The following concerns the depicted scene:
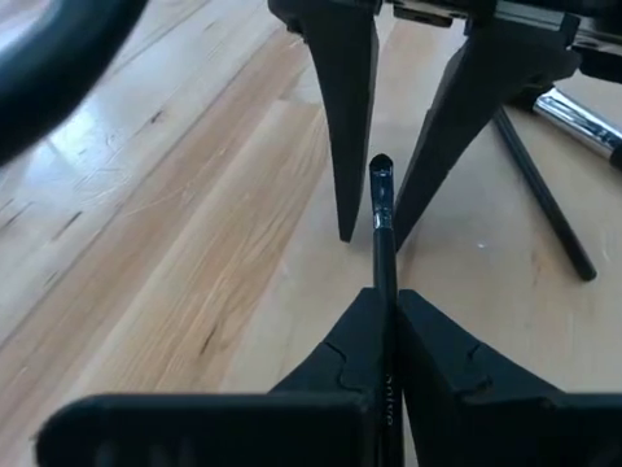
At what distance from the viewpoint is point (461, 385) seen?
59mm

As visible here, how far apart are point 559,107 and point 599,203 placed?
0.06 meters

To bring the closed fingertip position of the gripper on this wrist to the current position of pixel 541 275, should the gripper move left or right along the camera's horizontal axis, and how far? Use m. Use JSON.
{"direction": "right", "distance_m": 0.057}

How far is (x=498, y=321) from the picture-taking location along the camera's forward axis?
4.98 inches

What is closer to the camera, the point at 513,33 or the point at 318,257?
the point at 513,33

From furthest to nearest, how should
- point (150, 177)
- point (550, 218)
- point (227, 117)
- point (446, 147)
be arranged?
1. point (227, 117)
2. point (150, 177)
3. point (550, 218)
4. point (446, 147)

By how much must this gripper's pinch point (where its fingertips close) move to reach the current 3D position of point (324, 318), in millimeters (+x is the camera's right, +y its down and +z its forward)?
(-16, 7, 29)

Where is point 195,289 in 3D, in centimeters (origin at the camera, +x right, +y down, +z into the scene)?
(-4.0, 2.0, 15.2)

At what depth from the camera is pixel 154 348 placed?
0.14 m

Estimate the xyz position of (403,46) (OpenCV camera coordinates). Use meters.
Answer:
(0.058, -0.116, 0.257)

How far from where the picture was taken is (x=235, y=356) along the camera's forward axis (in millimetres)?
133

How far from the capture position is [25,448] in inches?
4.90

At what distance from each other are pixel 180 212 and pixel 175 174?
26 mm

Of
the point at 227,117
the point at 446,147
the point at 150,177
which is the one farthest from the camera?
the point at 227,117

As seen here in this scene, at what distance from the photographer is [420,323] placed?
0.272 feet

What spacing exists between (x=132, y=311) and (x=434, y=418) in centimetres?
11.4

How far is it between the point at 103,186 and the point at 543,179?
192mm

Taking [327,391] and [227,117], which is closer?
[327,391]

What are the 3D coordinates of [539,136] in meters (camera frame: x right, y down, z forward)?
(0.105, -0.044, 0.183)

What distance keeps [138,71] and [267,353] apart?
21.8cm

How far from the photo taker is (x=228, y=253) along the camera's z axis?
0.16m

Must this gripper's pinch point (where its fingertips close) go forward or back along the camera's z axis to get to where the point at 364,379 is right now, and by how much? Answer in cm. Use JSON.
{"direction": "back", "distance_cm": 4.6}

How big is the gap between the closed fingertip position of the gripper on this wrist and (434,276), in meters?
0.04

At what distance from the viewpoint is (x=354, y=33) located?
0.12 metres

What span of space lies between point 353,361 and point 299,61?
0.753 ft

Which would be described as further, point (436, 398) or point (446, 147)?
point (446, 147)

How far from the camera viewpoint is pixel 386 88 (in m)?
0.23
